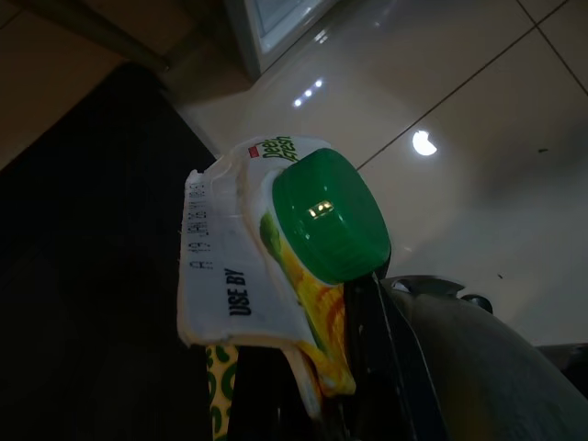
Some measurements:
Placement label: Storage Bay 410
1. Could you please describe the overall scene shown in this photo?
A crushed, mostly white package with printed text and yellow and orange artwork is held up in the foreground of a dimly lit indoor space. Below it is a glossy tiled floor that reflects several lights, and a large dark area fills the left side.
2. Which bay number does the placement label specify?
Storage Bay 410
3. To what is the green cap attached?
The green cap is attached to the crumpled package with the printed date.
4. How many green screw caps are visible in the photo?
There is one green screw cap visible.
5. If I'm looking through this camera, how far away is the green cap at (329,212)?
2.7 inches.
